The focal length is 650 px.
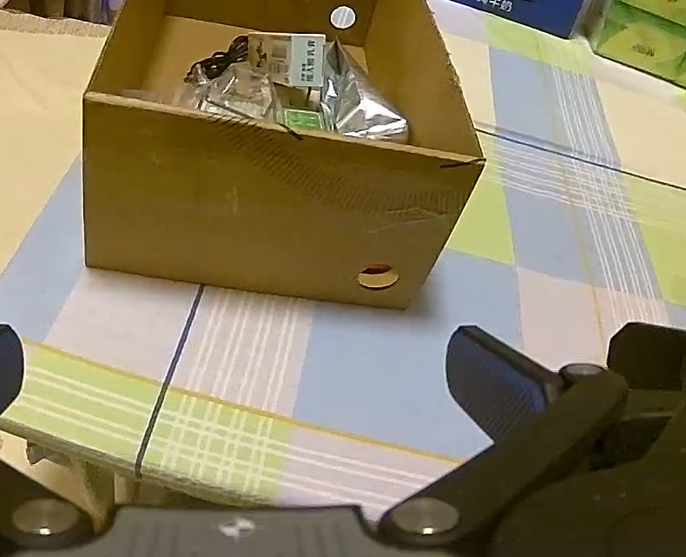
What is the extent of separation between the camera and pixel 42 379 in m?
0.327

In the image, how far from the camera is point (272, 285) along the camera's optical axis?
0.401 metres

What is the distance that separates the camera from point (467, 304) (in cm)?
45.2

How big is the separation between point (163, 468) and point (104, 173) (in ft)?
0.525

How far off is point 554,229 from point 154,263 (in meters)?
0.333

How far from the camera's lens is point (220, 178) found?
331 mm

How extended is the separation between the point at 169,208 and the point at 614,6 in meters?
0.667

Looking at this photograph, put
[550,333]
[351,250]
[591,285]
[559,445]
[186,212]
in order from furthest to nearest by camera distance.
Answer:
[591,285]
[550,333]
[351,250]
[186,212]
[559,445]

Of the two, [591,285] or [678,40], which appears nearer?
[591,285]

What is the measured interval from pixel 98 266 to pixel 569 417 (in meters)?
0.348

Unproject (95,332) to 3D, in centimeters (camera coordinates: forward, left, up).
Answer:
(35.7, 14.2, -3.4)

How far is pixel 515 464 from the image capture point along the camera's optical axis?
76mm

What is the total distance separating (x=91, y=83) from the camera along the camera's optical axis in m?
0.302

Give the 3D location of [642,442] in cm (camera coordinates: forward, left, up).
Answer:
(8.9, -4.6, -2.6)

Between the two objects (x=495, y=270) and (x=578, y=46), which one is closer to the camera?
(x=495, y=270)

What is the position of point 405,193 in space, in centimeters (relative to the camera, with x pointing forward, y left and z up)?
(34.7, -3.4, 4.5)

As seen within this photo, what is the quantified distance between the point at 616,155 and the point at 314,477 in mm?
485

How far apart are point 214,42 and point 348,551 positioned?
592 millimetres

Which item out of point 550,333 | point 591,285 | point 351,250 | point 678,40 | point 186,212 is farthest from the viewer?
point 678,40

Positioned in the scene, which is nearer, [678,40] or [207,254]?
[207,254]

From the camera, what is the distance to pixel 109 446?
0.317 meters

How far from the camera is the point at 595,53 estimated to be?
0.786 m

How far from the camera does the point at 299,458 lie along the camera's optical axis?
344 mm
